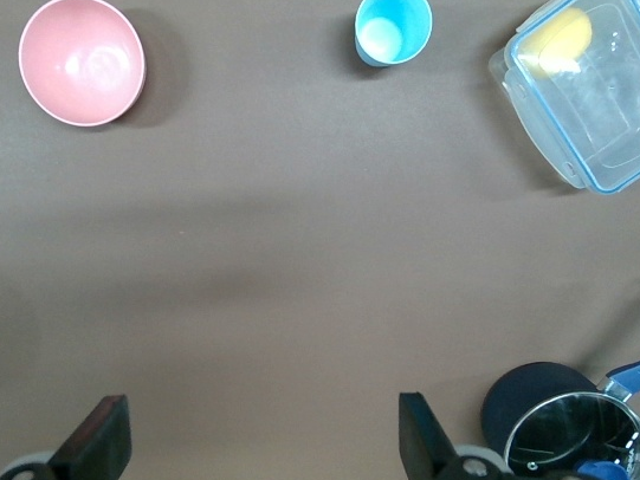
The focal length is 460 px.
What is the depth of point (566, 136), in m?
0.486
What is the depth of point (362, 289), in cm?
59.0
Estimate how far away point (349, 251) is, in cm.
58.1
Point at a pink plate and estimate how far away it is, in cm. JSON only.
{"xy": [82, 51], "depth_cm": 52.8}
